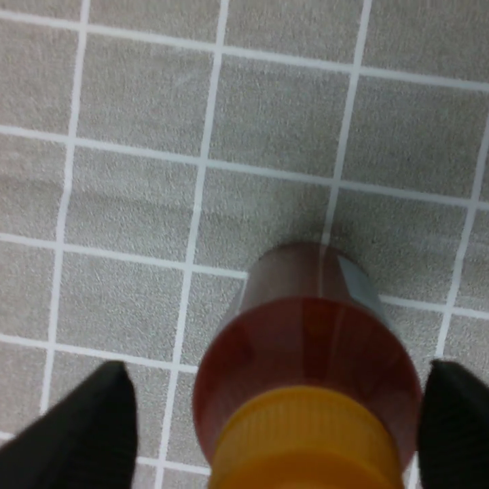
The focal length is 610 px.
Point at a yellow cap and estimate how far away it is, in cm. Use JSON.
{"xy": [308, 441], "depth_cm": 8.6}
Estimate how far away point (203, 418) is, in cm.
13.0
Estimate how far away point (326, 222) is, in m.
0.23
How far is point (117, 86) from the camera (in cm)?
22.8
